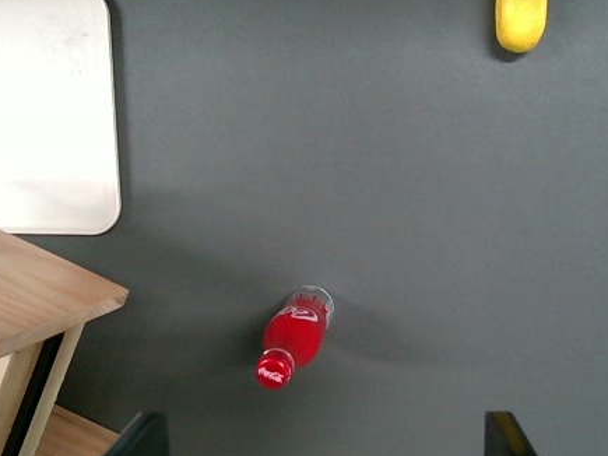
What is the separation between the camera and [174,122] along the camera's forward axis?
61.5 centimetres

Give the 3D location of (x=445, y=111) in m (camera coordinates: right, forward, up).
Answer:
(0.152, 0.570, 0.126)

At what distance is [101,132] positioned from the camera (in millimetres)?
627

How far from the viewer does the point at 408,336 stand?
1.993 feet

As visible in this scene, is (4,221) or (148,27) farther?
(4,221)

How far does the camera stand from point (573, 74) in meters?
0.546

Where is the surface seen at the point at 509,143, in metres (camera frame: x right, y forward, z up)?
(0.222, 0.564, 0.091)

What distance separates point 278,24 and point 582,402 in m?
0.544

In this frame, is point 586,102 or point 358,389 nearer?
point 586,102

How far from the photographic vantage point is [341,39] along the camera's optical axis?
22.71 inches

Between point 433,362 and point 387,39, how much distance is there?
0.363 m

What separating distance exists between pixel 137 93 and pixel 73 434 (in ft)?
1.313

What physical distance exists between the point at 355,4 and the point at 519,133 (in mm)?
222

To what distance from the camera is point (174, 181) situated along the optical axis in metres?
0.624

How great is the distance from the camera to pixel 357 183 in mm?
594

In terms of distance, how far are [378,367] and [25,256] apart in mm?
377

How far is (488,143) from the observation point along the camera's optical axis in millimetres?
568

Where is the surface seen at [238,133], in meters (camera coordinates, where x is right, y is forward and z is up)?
(-0.071, 0.606, 0.104)

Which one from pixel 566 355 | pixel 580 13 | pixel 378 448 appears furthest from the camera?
pixel 378 448

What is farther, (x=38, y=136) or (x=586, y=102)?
(x=38, y=136)

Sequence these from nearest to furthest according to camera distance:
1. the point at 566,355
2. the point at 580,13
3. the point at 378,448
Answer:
the point at 580,13 < the point at 566,355 < the point at 378,448

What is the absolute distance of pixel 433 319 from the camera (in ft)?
1.972

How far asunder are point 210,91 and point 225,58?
0.131 feet
